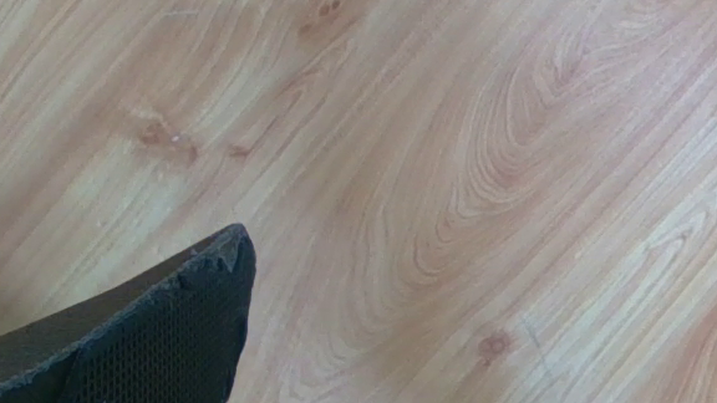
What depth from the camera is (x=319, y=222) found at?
362 millimetres

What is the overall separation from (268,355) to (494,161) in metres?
0.131

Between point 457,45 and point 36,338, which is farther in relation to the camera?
point 457,45

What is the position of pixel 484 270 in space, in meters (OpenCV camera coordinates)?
(0.058, 0.031, 0.362)

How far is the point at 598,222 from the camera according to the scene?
0.358 metres

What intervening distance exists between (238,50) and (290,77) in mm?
25

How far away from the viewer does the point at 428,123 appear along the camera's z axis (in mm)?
355

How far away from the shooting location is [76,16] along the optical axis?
355mm

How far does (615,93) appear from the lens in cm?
35.1

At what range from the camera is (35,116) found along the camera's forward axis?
360 mm

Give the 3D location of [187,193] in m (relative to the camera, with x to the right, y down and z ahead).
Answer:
(-0.071, -0.004, 0.362)

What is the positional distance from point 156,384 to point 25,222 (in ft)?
0.906

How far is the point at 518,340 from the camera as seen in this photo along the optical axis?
365 mm

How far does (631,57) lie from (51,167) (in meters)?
0.255

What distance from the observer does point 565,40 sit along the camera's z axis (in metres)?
0.349

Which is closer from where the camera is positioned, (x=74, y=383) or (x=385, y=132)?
(x=74, y=383)

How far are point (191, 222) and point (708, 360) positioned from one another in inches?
9.60

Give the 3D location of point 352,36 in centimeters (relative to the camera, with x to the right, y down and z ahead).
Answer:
(-0.1, -7.2, 35.2)

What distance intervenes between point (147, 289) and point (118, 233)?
10.25 inches

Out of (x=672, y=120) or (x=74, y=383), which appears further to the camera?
(x=672, y=120)

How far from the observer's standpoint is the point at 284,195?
36.1 cm
